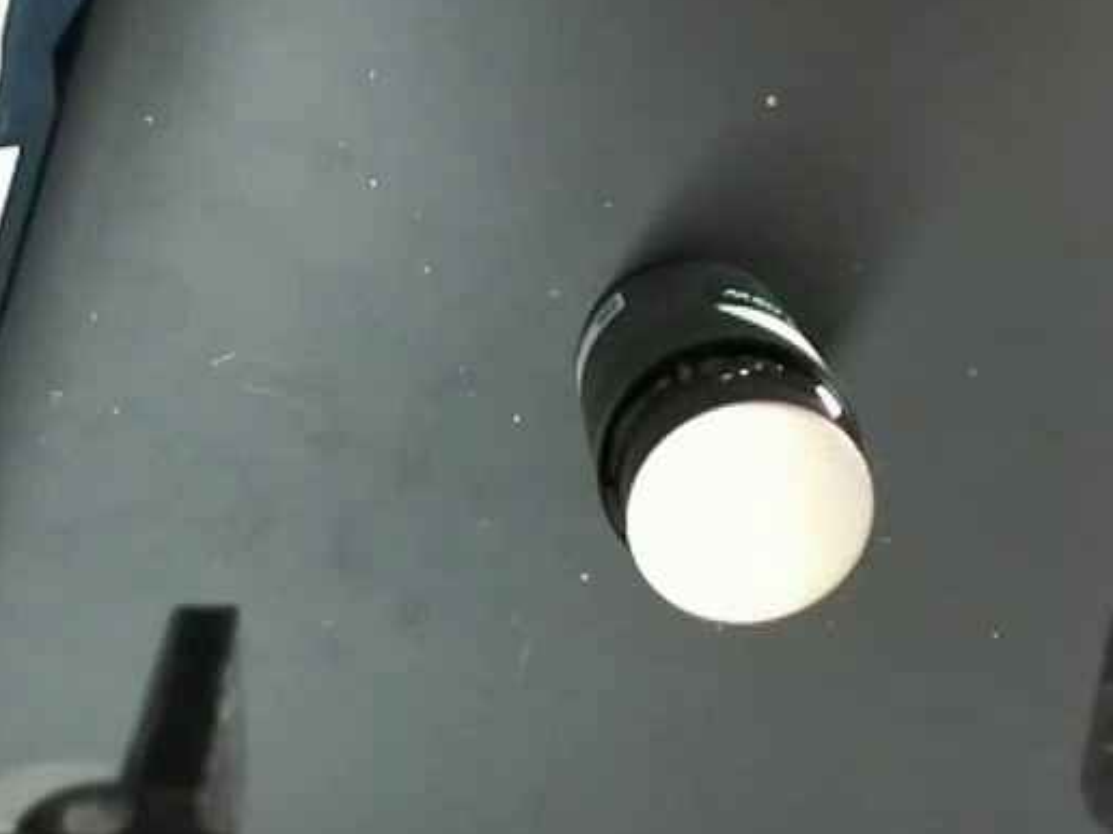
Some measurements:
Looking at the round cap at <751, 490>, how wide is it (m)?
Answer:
0.055 m
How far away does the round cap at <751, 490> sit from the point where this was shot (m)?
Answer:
0.356 m
